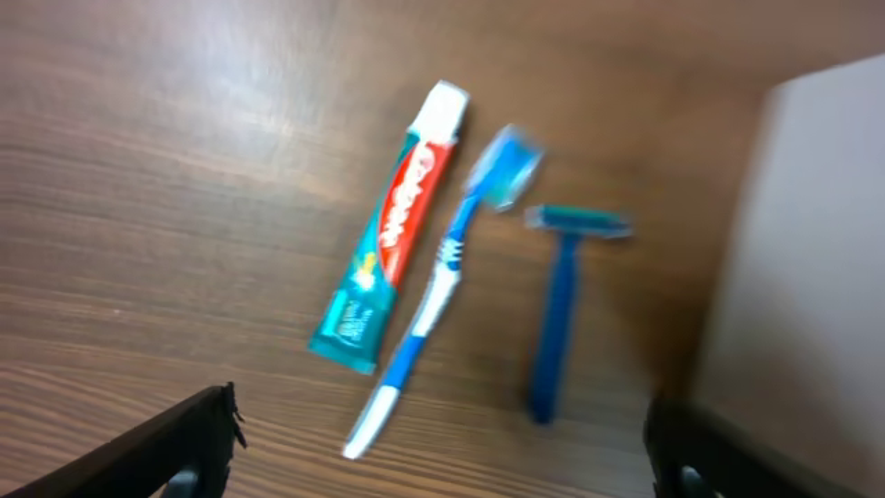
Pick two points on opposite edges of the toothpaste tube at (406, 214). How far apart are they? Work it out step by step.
True size ≈ 14.5 cm
Opposite edges: (338, 362), (463, 92)
Apparent size = √((463 - 338)² + (362 - 92)²) = 298 px
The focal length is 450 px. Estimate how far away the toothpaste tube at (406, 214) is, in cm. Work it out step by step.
Distance = focal length × true size / apparent size = 450 × 14.5 / 298 = 21.9 cm
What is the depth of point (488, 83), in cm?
21.5
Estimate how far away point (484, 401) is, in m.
0.241
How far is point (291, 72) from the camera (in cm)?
21.5
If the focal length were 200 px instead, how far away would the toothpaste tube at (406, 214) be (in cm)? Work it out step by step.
Distance = focal length × true size / apparent size = 200 × 14.5 / 298 = 9.7 cm
